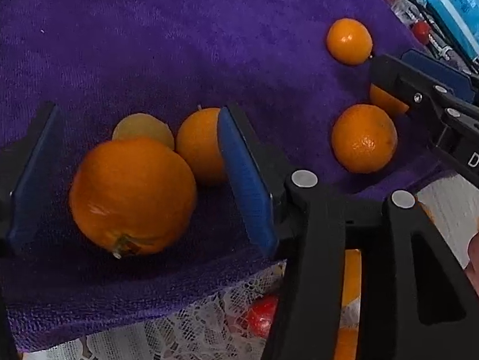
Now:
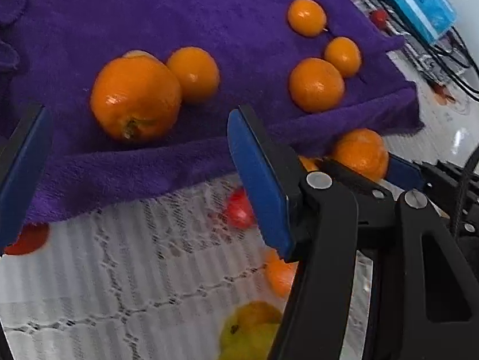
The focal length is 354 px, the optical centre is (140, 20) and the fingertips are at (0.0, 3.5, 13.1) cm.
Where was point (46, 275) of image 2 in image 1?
out of view
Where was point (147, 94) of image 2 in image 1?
[147, 199]
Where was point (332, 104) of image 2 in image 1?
[383, 164]
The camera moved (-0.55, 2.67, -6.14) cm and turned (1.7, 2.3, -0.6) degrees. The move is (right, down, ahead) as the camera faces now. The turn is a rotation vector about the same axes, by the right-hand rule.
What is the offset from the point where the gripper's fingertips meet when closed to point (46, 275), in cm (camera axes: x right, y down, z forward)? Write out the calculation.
Same point in image 1: out of view, so can't triangulate
Estimated depth ≈ 12.0 cm
Right of the camera ≈ -4.1 cm
Down from the camera ≈ 11.0 cm
From the fingertips = (right, down, depth) - fingertips = (-4.1, 11.0, 12.0) - (0.0, 3.5, 13.1) = (-4.1, 7.5, -1.1) cm
Between the fingers? no
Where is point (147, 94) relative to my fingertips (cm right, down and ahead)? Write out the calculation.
Same point in image 1: (147, 199)
Lens distortion: too large to triangulate
Estimated depth ≈ 15.7 cm
Right of the camera = (x - centre x) * depth / focal length = (147 - 140) * 15.7 / 354 = 0.3 cm
Down from the camera = (y - centre y) * depth / focal length = (94 - 20) * 15.7 / 354 = 3.3 cm
From the fingertips = (right, down, depth) - fingertips = (0.3, 3.3, 15.7) - (0.0, 3.5, 13.1) = (0.3, -0.2, 2.6) cm
Between the fingers? no
